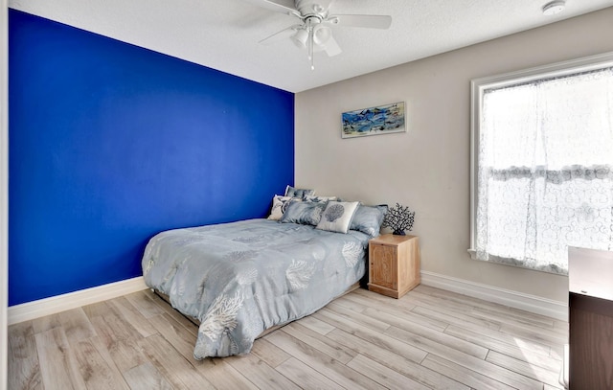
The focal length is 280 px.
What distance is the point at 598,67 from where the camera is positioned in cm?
216

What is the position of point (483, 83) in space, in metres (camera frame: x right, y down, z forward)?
(1.65, -1.04, 2.66)

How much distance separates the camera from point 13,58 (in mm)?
2229

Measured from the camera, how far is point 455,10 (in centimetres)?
217

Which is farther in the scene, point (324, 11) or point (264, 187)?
point (264, 187)

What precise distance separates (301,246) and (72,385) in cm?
164

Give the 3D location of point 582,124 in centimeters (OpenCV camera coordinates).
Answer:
(214, -55, 220)

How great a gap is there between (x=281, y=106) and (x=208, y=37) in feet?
5.73

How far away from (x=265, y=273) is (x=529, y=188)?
233cm

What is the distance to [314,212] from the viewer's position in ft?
11.1

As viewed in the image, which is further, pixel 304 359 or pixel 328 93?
pixel 328 93

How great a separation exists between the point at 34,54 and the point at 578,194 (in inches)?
177

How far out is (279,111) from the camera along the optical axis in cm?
428

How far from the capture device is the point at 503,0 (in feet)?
6.68

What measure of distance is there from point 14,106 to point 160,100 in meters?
1.14

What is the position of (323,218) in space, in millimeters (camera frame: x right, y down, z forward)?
(187, 268, 3182)

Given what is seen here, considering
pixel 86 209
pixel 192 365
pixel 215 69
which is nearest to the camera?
pixel 192 365

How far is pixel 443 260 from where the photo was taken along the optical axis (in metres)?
2.99

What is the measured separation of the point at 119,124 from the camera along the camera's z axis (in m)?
2.78

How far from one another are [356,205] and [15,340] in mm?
3001

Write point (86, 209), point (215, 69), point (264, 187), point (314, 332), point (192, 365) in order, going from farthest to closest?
point (264, 187) > point (215, 69) > point (86, 209) > point (314, 332) > point (192, 365)

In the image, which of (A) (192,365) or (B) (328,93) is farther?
(B) (328,93)

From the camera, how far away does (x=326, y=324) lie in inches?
89.2
